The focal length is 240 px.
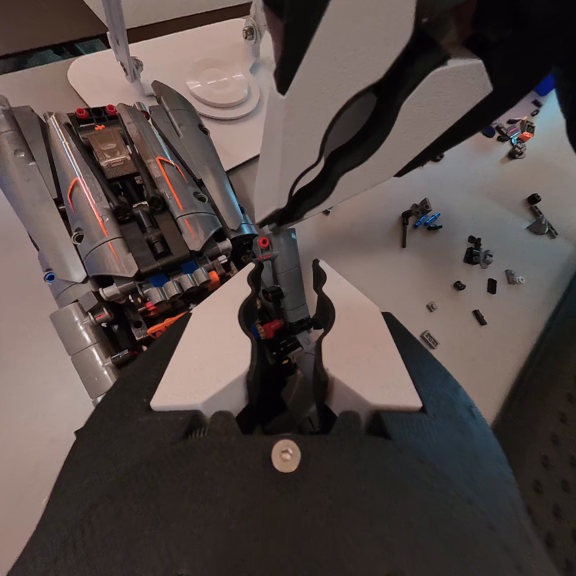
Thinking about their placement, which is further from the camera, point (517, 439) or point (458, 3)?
point (517, 439)

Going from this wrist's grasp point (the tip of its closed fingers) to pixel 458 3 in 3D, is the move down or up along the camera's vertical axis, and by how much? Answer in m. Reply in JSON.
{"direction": "up", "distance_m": 0.071}

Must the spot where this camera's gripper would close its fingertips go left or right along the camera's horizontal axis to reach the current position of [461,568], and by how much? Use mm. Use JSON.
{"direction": "right", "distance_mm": 26}

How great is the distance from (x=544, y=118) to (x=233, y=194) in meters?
0.540

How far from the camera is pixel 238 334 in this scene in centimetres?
8.3

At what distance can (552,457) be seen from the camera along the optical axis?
0.629 feet

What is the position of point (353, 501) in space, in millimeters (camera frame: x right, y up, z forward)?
(12, -38, 43)

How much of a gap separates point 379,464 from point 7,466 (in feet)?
0.688

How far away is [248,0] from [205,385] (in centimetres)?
46.2

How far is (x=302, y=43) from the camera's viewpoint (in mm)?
66

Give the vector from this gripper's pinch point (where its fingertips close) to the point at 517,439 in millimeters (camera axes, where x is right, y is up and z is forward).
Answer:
(185, -137, 43)

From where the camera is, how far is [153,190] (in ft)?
0.420

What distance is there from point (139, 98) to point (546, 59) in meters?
0.285

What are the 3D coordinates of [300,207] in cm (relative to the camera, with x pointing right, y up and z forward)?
(0.6, 3.9, 11.8)

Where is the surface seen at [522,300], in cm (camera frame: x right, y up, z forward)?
(25.5, -1.4, 26.2)

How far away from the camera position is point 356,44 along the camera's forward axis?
6.8 centimetres

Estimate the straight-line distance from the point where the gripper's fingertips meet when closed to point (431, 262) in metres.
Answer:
0.179

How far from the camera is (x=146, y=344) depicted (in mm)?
136

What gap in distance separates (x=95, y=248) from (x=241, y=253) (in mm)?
75

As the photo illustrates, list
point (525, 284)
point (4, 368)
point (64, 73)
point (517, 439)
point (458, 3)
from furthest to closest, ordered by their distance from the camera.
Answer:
point (525, 284), point (64, 73), point (517, 439), point (4, 368), point (458, 3)

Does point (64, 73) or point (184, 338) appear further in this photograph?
point (64, 73)

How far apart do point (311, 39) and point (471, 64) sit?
52mm

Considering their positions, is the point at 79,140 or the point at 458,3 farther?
the point at 79,140

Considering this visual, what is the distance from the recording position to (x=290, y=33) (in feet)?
0.212

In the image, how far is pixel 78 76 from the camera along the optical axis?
0.713 feet

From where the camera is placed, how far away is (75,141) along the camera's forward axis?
12.7cm

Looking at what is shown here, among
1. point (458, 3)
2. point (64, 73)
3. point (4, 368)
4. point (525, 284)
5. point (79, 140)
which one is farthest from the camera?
point (525, 284)
